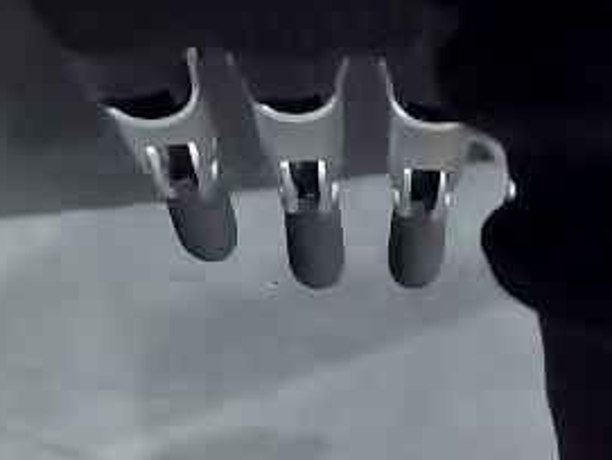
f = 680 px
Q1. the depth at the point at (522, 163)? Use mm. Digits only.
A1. 63

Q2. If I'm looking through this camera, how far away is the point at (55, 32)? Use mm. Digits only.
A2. 94

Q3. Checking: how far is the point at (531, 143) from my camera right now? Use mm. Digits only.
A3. 60

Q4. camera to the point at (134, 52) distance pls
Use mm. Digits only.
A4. 101

